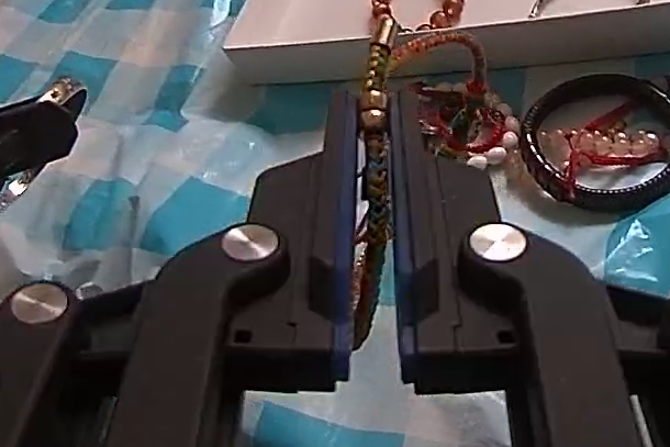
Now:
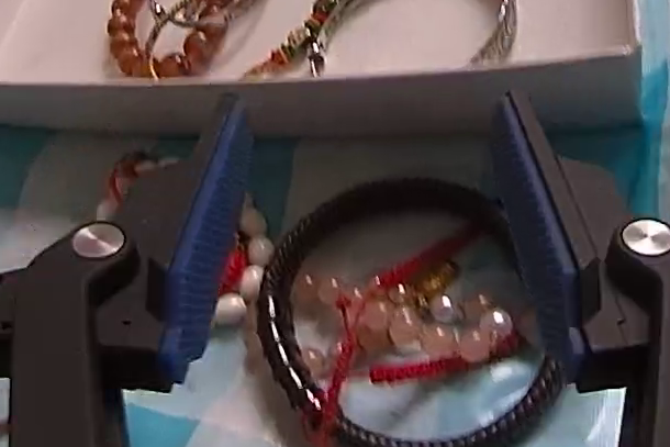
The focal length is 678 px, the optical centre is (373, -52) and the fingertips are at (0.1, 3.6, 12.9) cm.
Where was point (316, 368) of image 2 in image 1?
[558, 171]
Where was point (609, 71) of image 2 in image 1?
out of view
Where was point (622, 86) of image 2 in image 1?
out of view
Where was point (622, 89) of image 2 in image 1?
out of view
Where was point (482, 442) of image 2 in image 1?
[652, 186]
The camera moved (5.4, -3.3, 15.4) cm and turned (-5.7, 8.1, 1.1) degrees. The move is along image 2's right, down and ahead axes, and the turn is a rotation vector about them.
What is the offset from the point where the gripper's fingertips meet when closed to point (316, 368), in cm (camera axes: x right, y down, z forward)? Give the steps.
In image 1: (558, 171)
Lens distortion: too large to triangulate
Estimated depth ≈ 14.3 cm
Right of the camera ≈ -1.4 cm
Down from the camera ≈ 10.3 cm
Offset = (right, down, depth) − fingertips = (-1.4, 10.3, 14.3) − (0.1, 3.6, 12.9) = (-1.5, 6.7, 1.4) cm
Would closing now pinch that exact spot? no
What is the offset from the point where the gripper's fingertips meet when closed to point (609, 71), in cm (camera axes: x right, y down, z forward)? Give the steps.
In image 1: out of view, so can't triangulate
Estimated depth ≈ 15.0 cm
Right of the camera ≈ 5.5 cm
Down from the camera ≈ 2.9 cm
Offset = (right, down, depth) − fingertips = (5.5, 2.9, 15.0) − (0.1, 3.6, 12.9) = (5.4, -0.7, 2.1) cm
Would closing now pinch that exact spot? no
